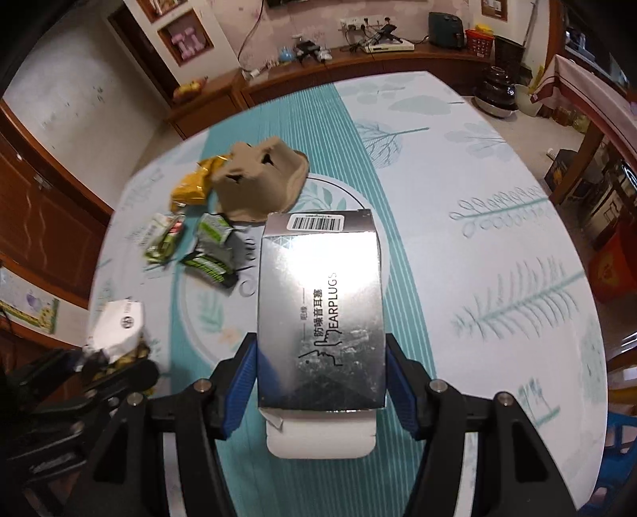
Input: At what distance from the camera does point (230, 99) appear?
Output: 111.0 cm.
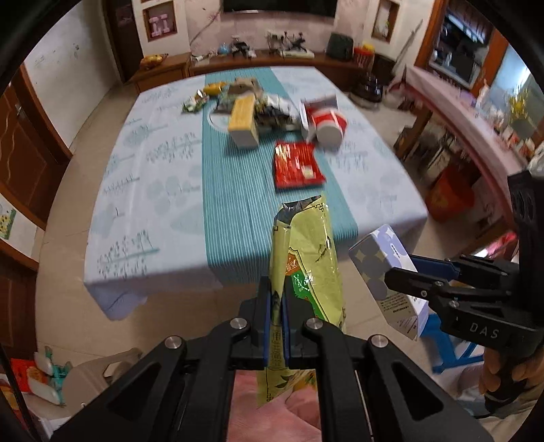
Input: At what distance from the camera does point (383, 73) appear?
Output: 150.7 cm.
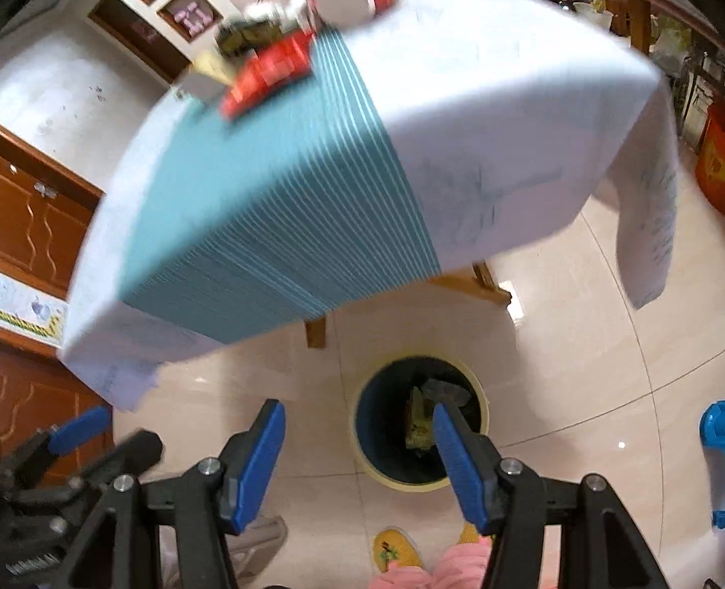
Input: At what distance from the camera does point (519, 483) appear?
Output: 6.4 cm.
